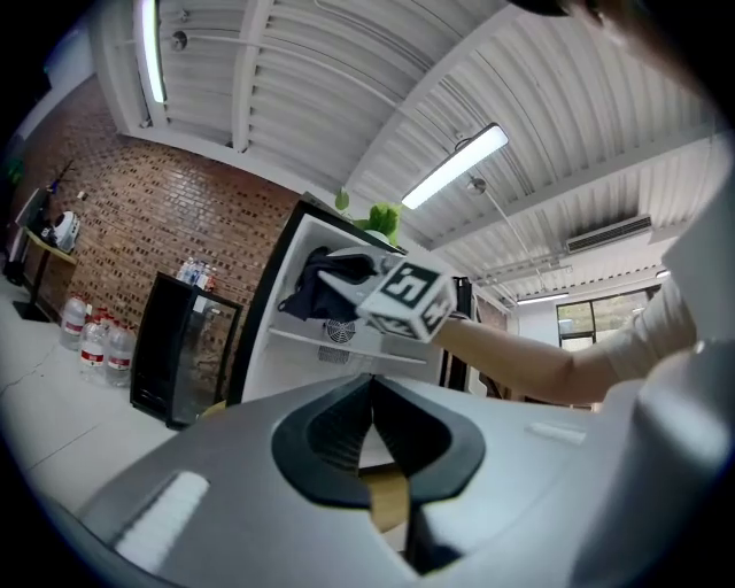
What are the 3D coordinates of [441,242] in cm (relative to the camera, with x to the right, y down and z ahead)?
(116.6, -78.4, 269.6)

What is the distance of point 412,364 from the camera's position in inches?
17.09

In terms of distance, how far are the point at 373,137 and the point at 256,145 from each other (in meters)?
1.498

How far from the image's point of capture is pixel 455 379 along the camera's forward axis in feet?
1.129

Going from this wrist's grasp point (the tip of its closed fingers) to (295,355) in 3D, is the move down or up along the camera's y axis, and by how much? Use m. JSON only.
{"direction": "down", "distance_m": 0.115}

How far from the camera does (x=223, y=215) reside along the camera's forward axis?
4.616 ft

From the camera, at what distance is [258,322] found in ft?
0.704

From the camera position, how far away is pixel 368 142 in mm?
1512

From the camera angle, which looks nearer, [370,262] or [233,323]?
[370,262]

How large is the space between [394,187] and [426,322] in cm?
231.4

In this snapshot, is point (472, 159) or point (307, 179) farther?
point (307, 179)

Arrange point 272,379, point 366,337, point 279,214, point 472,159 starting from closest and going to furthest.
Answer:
point 272,379, point 366,337, point 472,159, point 279,214

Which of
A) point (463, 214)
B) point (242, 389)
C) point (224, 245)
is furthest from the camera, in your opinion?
point (463, 214)

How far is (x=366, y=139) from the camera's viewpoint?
147.8 centimetres

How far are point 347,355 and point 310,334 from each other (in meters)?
0.123

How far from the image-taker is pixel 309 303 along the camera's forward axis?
288 mm

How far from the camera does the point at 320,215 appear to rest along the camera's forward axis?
29.0 centimetres

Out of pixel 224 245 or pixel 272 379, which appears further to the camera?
pixel 224 245

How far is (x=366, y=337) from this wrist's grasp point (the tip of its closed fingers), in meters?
0.419

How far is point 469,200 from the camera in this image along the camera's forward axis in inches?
76.22

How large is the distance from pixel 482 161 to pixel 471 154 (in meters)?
0.572

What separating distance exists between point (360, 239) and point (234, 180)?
89.30 inches

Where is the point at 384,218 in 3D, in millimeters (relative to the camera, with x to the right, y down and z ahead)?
(39, -208, 482)

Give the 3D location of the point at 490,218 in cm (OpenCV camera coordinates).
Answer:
(163.3, -97.5, 199.1)

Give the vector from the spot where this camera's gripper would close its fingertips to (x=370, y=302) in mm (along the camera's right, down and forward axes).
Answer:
(-8, -39, 87)

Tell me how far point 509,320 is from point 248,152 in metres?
6.125

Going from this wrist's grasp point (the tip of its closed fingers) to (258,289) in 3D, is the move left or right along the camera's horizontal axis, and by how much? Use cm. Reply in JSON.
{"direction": "left", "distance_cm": 16.6}
